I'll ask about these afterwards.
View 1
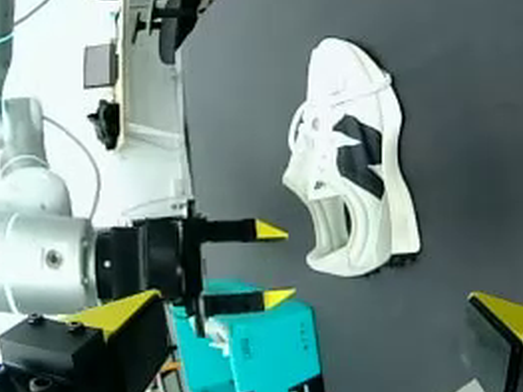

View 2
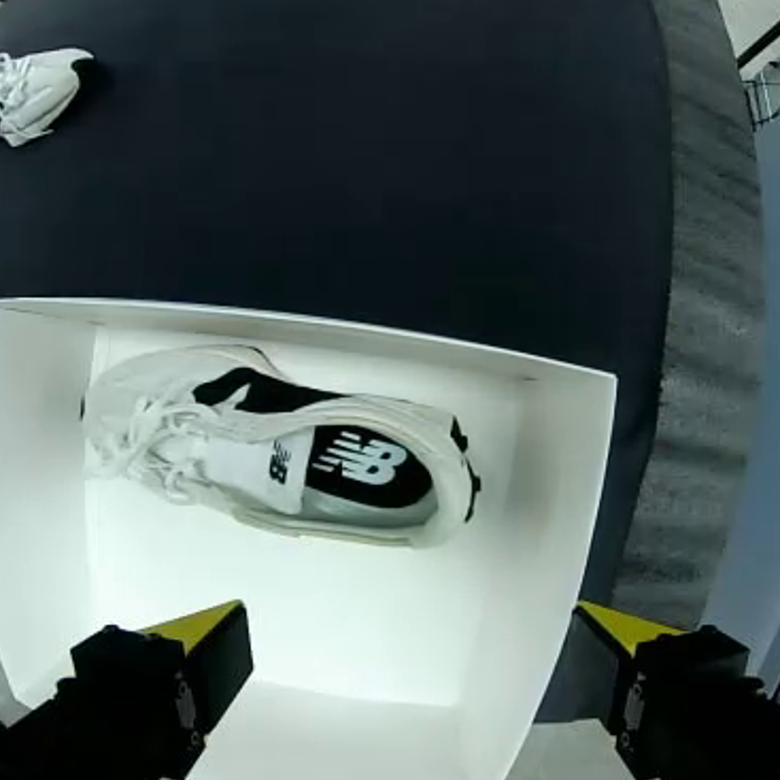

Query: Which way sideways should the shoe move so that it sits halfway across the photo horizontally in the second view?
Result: right
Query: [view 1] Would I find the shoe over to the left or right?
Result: right
